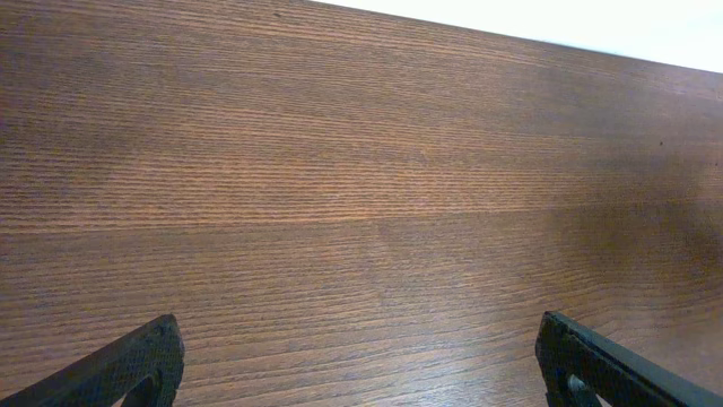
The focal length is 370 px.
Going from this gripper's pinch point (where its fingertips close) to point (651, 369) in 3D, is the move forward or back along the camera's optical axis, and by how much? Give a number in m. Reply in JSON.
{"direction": "back", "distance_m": 0.032}

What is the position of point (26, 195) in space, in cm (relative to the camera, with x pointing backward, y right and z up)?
(-16.7, -15.5, 0.4)

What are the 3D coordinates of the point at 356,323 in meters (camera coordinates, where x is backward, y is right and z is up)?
(-0.210, -0.004, -0.068)

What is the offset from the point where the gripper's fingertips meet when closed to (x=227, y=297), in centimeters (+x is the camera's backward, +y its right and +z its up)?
(-9.4, -6.9, -1.5)

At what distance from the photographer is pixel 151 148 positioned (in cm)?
19.1

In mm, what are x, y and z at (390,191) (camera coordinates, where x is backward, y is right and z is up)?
(-236, 18, 8)

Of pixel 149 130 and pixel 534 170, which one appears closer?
pixel 149 130

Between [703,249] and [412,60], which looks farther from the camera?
[703,249]

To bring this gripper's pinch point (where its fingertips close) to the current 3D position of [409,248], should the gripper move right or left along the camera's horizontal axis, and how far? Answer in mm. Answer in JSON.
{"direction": "right", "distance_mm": 31}

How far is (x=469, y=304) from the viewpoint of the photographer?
0.785 ft

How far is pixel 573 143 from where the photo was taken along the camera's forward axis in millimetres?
309

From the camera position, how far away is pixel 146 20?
0.204m

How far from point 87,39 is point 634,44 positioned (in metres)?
0.444

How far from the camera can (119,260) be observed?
0.175 metres

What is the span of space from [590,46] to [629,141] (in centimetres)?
9.7

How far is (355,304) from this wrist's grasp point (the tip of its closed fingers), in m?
0.120

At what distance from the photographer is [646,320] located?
0.295 meters

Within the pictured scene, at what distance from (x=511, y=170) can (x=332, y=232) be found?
0.149m

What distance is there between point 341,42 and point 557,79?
0.650ft

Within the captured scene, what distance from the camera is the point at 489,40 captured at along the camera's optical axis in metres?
0.300

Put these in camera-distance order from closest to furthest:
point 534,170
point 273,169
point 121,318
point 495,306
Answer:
point 121,318 → point 273,169 → point 495,306 → point 534,170

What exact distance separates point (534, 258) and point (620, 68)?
9.20 inches

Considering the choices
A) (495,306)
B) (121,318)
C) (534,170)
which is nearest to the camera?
(121,318)

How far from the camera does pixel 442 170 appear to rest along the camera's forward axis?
25.4 cm

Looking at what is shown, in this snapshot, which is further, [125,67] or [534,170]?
[534,170]

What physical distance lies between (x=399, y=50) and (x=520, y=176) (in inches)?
5.15

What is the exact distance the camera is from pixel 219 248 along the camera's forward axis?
0.632 ft
